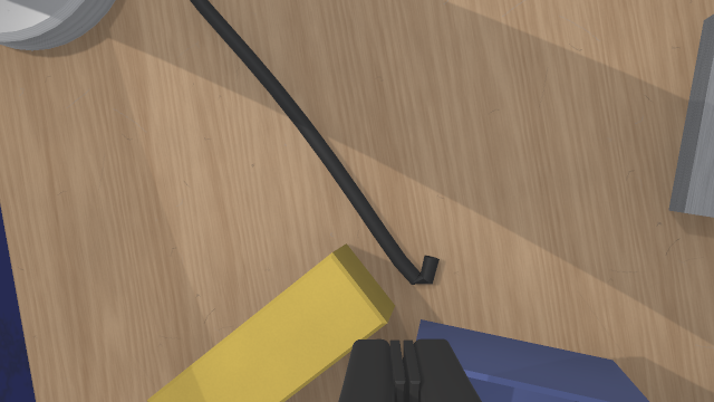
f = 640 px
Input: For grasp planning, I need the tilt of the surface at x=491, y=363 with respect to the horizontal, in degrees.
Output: 90
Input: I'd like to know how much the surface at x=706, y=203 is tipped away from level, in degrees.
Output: 0
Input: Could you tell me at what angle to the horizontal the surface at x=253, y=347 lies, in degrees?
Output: 0
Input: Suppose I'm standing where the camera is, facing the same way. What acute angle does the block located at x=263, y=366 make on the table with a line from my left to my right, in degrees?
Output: 39
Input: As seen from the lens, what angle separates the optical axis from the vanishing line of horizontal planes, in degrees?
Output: 81
